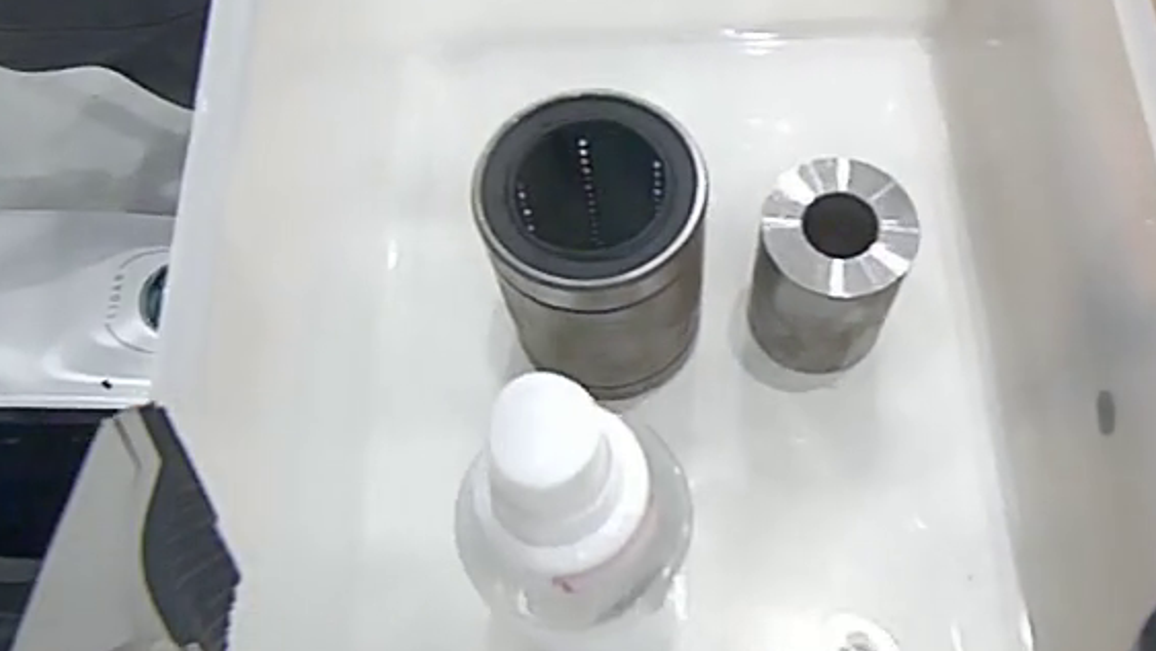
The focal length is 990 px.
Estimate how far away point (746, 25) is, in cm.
31.5
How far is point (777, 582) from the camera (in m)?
0.254
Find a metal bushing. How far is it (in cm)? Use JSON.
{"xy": [594, 192], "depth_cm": 24.8}
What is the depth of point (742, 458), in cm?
26.6
